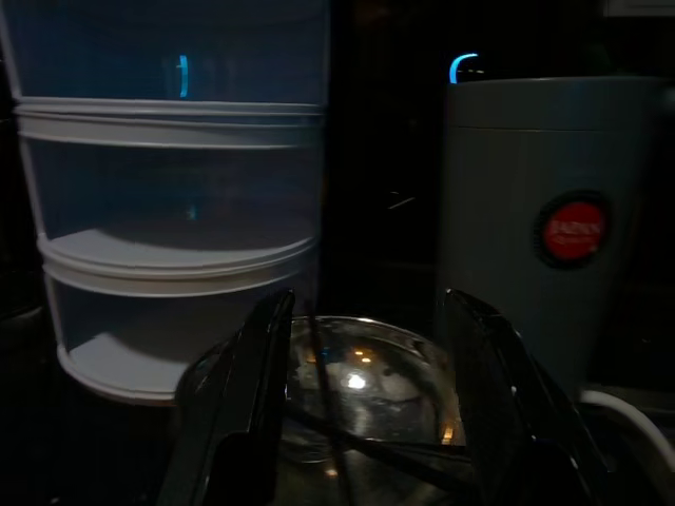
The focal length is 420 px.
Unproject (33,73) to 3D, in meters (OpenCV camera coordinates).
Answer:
(-0.221, -0.130, 0.304)

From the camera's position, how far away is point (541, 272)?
260mm

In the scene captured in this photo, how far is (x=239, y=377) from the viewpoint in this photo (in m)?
0.074

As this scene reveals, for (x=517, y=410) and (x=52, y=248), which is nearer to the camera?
(x=517, y=410)

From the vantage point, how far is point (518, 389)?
2.81 inches

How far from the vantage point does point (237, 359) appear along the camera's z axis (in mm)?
78

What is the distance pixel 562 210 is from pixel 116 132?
10.62 inches

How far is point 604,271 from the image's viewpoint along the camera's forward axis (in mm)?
265

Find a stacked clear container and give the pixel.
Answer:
[169,212]

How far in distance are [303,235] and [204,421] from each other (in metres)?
0.289

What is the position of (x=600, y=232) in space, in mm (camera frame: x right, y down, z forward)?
(156, -12, 250)

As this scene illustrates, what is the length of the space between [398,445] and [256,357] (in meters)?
0.172

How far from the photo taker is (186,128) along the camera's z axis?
0.845ft

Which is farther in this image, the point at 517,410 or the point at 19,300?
the point at 19,300

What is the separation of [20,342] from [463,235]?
396 mm

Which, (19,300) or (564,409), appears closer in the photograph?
(564,409)

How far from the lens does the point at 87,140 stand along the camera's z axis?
0.847 feet

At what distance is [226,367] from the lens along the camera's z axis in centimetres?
7.7
